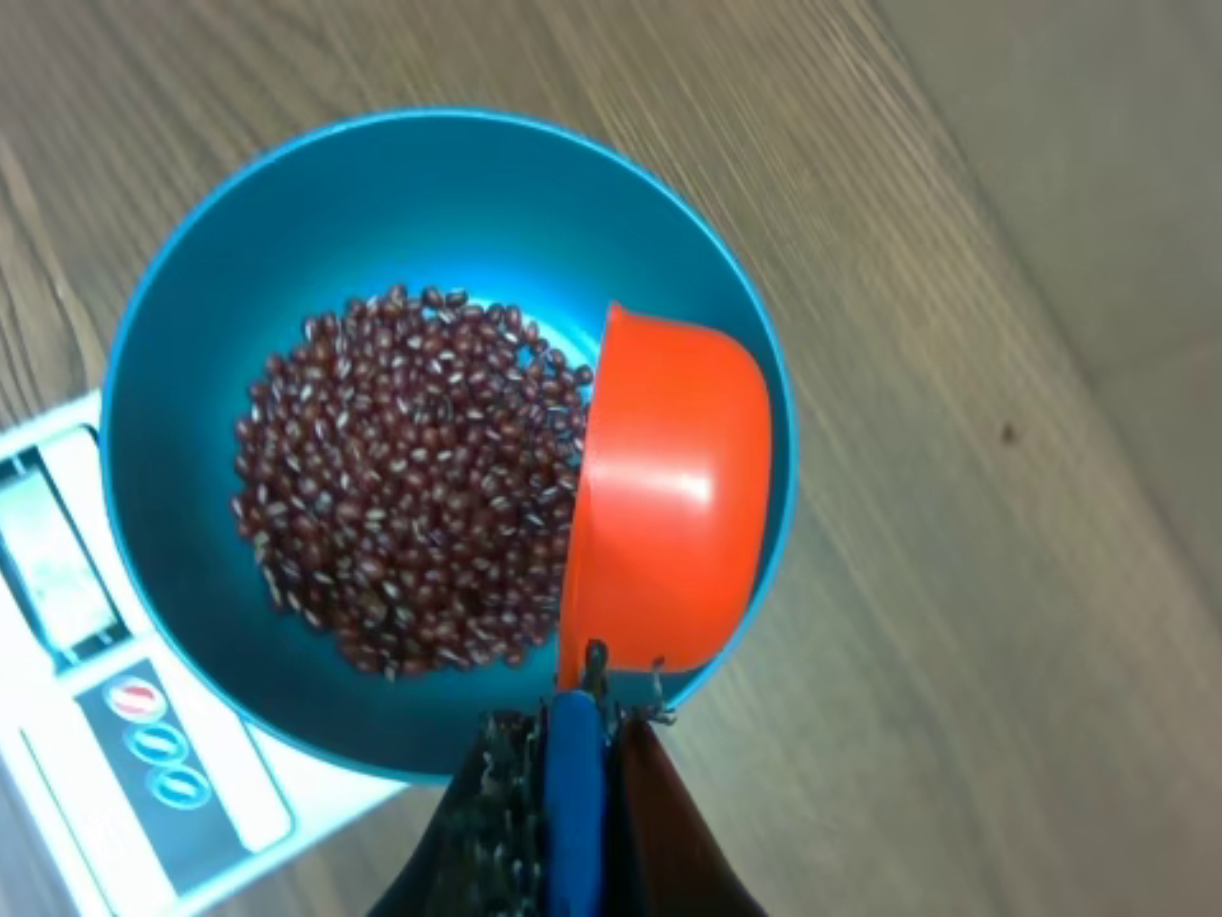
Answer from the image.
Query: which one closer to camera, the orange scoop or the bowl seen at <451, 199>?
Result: the orange scoop
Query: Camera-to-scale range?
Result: 24.2 cm
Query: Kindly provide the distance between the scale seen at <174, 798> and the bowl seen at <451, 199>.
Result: 19.4 cm
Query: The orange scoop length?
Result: 5.5 cm
